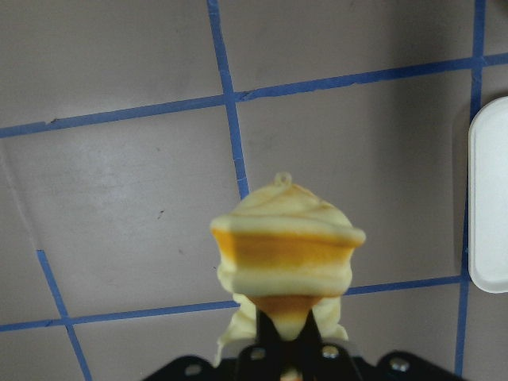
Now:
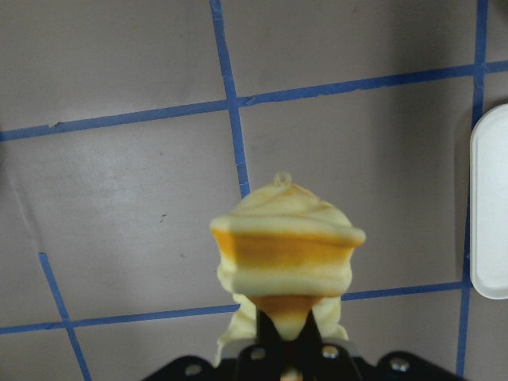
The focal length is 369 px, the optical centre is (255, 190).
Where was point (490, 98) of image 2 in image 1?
[488, 91]
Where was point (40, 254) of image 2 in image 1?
[38, 251]
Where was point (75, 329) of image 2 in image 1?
[74, 326]
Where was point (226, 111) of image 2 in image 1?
[223, 106]
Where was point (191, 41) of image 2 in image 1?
[188, 36]
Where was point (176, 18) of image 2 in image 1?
[172, 13]
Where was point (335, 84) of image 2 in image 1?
[332, 78]
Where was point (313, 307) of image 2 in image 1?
on the gripper
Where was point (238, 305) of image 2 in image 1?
[238, 304]
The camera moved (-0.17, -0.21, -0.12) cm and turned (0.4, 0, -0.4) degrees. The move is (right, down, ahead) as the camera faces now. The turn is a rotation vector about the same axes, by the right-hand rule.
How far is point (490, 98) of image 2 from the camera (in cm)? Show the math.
Same point in image 1: (488, 91)
Lens distortion: small
Without the rotation = (488, 91) rotated by (-0.4, 0, 0.4) degrees = (488, 95)
Disparity in y = 95 - 98 = -3 px, too small to triangulate
Depth by eye: about 35.6 cm
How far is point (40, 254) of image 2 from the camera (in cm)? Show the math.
Same point in image 1: (38, 251)
Lens distortion: small
Without the rotation = (38, 251) rotated by (-0.4, 0, 0.4) degrees = (37, 252)
Disparity in x = 37 - 40 = -3 px, too small to triangulate
Depth by eye: about 42.7 cm
